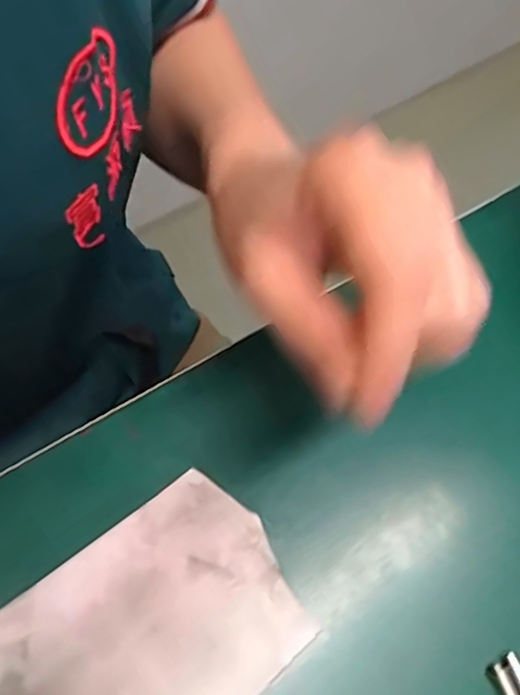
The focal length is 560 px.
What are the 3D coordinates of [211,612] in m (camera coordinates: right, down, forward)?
(-0.019, 0.104, 0.214)

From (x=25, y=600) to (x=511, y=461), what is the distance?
252 millimetres

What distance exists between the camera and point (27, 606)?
21.2 centimetres

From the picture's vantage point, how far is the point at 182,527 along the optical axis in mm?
229

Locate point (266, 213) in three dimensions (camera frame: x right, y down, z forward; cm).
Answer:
(0.2, -4.0, 17.4)

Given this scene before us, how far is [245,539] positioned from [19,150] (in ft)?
0.534

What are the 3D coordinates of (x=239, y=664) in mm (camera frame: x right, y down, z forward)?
(-8, 120, 206)

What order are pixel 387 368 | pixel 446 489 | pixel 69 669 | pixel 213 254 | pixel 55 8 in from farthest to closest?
1. pixel 213 254
2. pixel 446 489
3. pixel 69 669
4. pixel 55 8
5. pixel 387 368

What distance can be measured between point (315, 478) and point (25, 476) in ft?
0.635

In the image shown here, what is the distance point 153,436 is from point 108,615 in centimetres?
7.4

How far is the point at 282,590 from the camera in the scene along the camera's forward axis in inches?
8.66

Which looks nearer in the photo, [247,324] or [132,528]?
[132,528]

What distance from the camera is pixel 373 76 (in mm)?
810

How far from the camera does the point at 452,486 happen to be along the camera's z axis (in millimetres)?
325

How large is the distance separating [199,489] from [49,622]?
77 millimetres

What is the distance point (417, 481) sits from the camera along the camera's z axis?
13.42 inches

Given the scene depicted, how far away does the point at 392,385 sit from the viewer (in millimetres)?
143

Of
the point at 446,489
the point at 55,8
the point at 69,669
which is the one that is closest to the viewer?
the point at 55,8

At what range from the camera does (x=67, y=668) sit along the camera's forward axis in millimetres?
203

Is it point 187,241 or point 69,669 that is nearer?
point 69,669

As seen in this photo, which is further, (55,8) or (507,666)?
(507,666)

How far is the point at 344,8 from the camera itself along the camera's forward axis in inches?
30.76

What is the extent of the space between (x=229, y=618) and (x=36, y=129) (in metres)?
0.184
